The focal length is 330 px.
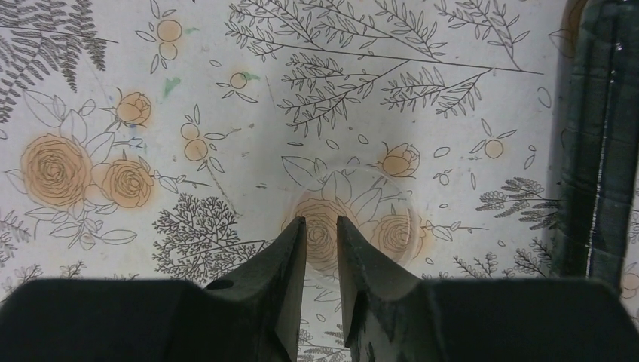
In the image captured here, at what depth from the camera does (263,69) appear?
162 millimetres

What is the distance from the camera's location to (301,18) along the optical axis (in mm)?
158

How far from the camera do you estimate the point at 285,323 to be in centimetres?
7.9

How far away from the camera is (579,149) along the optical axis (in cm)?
14.1

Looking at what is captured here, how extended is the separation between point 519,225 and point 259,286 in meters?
0.146

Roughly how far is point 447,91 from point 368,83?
1.51 inches

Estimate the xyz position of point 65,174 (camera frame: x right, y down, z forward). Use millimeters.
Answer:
(-140, -6, 175)

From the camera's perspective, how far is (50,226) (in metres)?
0.179

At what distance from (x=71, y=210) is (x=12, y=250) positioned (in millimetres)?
44

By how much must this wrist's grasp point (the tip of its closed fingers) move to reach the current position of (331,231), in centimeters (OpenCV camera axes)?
(0.5, 0.6, 2.1)

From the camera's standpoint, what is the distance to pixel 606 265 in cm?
13.9

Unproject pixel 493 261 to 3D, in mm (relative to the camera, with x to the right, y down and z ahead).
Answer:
(88, 40, 167)

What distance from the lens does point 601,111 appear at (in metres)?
0.135

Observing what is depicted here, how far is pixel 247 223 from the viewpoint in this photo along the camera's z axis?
172mm

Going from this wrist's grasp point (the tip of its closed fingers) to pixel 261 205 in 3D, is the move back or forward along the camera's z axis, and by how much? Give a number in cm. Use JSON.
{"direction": "forward", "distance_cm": 2.1}

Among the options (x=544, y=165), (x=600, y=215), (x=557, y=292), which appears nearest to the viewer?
(x=557, y=292)

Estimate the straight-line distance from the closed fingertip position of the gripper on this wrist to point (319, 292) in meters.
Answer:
0.047

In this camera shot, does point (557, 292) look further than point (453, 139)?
No

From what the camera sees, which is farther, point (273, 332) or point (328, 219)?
point (328, 219)

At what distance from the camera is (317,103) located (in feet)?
0.534

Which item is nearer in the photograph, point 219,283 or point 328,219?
point 219,283

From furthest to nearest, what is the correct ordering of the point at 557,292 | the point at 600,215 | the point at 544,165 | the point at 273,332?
the point at 544,165 → the point at 600,215 → the point at 273,332 → the point at 557,292

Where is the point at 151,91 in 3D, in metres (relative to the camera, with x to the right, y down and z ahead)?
(-0.088, -0.048, 0.167)

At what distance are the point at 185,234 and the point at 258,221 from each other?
0.135ft

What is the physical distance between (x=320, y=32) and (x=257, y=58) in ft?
0.111

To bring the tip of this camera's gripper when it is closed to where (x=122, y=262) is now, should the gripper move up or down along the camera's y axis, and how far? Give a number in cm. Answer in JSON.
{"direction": "down", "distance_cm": 2.5}

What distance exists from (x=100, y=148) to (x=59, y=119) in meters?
0.027
